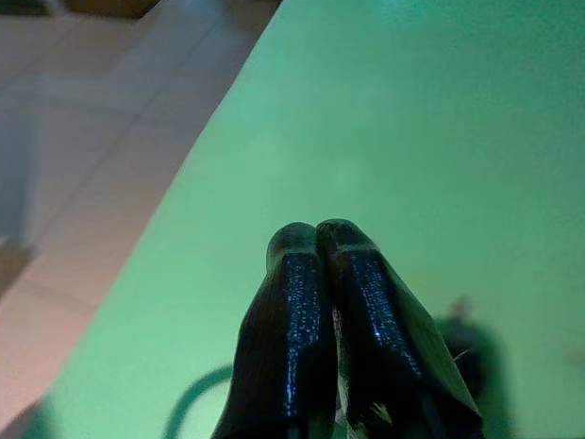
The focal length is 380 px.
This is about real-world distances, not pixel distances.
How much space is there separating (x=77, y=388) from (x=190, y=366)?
0.154 ft

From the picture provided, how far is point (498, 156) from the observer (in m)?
0.206

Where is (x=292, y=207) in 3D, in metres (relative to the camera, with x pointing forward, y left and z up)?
(0.197, 0.000, 0.006)

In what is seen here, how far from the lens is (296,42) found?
0.276 m

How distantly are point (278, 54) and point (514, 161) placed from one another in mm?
168

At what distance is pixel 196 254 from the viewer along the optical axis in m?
0.186

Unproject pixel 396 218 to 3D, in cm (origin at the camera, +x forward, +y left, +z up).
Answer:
(18.8, -5.1, 0.0)

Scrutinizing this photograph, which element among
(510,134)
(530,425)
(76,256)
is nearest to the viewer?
(530,425)

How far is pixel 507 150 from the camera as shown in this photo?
0.208 meters

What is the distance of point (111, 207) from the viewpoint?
2.896ft

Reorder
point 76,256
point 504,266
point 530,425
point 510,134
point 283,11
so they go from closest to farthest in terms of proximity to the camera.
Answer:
point 530,425 < point 504,266 < point 510,134 < point 283,11 < point 76,256

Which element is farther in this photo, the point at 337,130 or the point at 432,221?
the point at 337,130

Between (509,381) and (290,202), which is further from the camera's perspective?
(290,202)

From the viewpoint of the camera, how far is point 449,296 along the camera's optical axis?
164 mm

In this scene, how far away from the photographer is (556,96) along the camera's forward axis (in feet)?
0.751

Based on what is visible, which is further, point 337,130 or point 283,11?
point 283,11

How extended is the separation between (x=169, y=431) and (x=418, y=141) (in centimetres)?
18.6

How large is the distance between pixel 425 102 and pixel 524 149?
0.062m

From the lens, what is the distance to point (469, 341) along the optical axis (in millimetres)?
154

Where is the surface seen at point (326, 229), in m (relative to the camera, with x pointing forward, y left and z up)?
(0.093, -0.008, -0.003)

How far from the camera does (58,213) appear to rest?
0.888 m

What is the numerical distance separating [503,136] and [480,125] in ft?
0.045

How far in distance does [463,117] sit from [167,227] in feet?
0.588
